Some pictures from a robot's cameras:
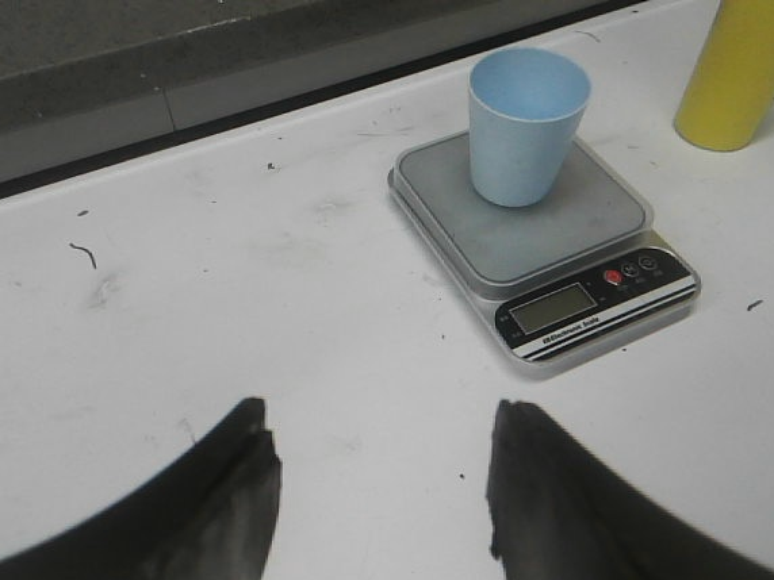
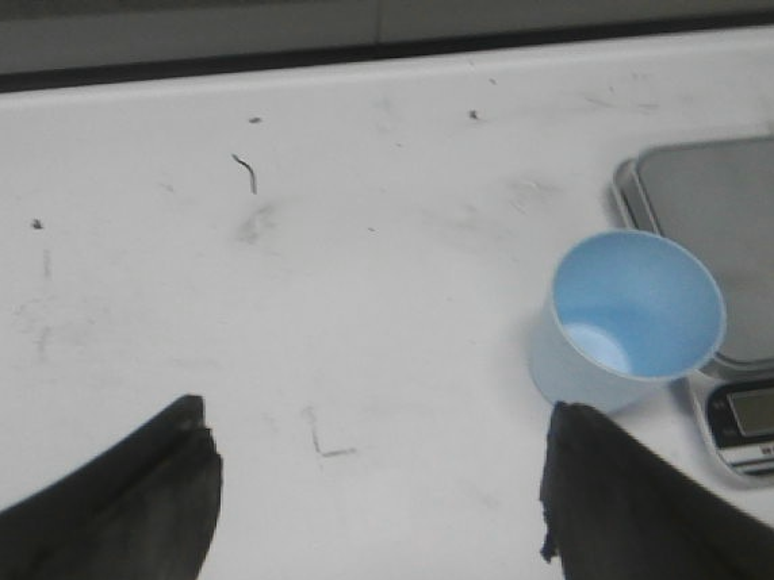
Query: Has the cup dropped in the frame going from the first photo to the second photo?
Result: Yes
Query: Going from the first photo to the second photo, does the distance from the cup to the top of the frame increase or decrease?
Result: Increase
